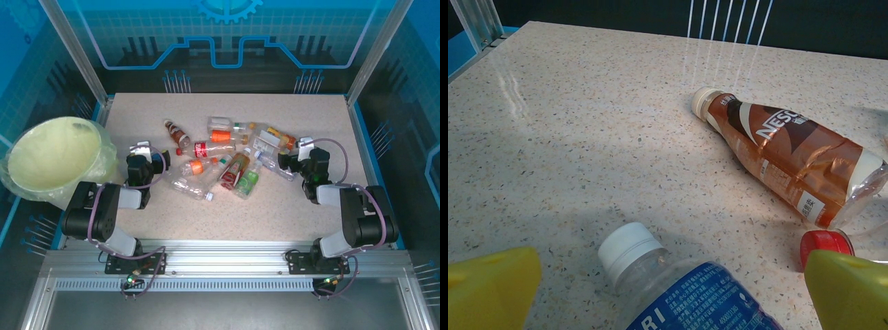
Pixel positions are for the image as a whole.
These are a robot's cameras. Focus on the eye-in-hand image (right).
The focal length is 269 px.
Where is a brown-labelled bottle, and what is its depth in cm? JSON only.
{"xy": [785, 161], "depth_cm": 17.6}
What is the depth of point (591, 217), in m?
0.191
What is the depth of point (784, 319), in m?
0.153
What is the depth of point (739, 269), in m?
0.172
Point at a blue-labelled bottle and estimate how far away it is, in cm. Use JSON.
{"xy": [685, 292], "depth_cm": 10.6}
